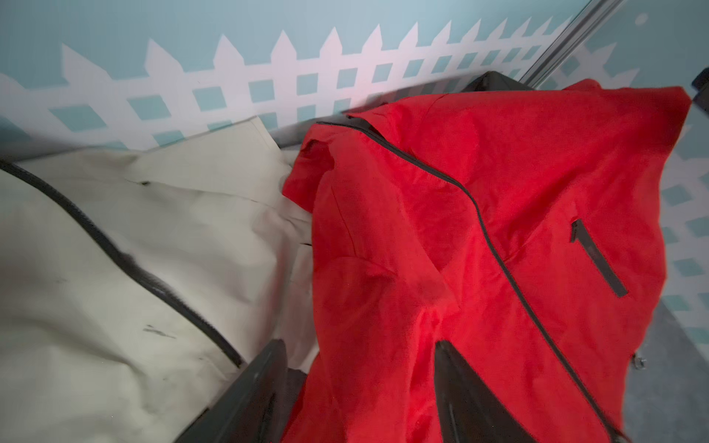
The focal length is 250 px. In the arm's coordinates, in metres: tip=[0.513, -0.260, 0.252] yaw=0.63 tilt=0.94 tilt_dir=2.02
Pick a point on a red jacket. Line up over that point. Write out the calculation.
Red jacket: pixel (449, 196)
Where the gripper would land: (315, 347)
Gap right in the image ≈ 0.148 m
Gap up in the image ≈ 0.156 m
Image right, in the arm's axes = (cos(yaw), sin(yaw)) = (cos(0.63), sin(0.63)) = (0.808, 0.589)
Image up, in the arm's axes = (-sin(yaw), cos(yaw)) = (-0.589, 0.808)
Move = gap right × image right + gap up × image up = 0.148 × (0.808, 0.589) + 0.156 × (-0.589, 0.808) = (0.028, 0.213) m
New position = tip + move = (0.513, -0.260) + (0.028, 0.213) = (0.541, -0.047) m
Distance to move = √(0.028² + 0.213²) = 0.215 m
Lined up before moving (within 0.02 m)? 0.215 ≥ 0.02, so no
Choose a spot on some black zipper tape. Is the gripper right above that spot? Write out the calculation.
Black zipper tape: pixel (579, 233)
Where the gripper would land: (315, 347)
Gap right in the image ≈ 0.325 m
Gap up in the image ≈ 0.120 m
Image right, in the arm's axes = (cos(yaw), sin(yaw)) = (cos(0.63), sin(0.63)) = (0.808, 0.589)
Image up, in the arm's axes = (-sin(yaw), cos(yaw)) = (-0.589, 0.808)
Move = gap right × image right + gap up × image up = 0.325 × (0.808, 0.589) + 0.120 × (-0.589, 0.808) = (0.192, 0.288) m
New position = tip + move = (0.513, -0.260) + (0.192, 0.288) = (0.705, 0.028) m
Distance to move = √(0.192² + 0.288²) = 0.346 m
Lined up (within 0.02 m)? 0.346 ≥ 0.02, so no
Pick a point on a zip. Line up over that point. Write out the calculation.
Zip: pixel (360, 125)
Where the gripper would land: (315, 347)
Gap right in the image ≈ 0.040 m
Gap up in the image ≈ 0.255 m
Image right, in the arm's axes = (cos(yaw), sin(yaw)) = (cos(0.63), sin(0.63)) = (0.808, 0.589)
Image up, in the arm's axes = (-sin(yaw), cos(yaw)) = (-0.589, 0.808)
Move = gap right × image right + gap up × image up = 0.040 × (0.808, 0.589) + 0.255 × (-0.589, 0.808) = (-0.118, 0.230) m
New position = tip + move = (0.513, -0.260) + (-0.118, 0.230) = (0.395, -0.030) m
Distance to move = √((-0.118)² + 0.230²) = 0.259 m
Lined up before moving (within 0.02 m)? 0.259 ≥ 0.02, so no
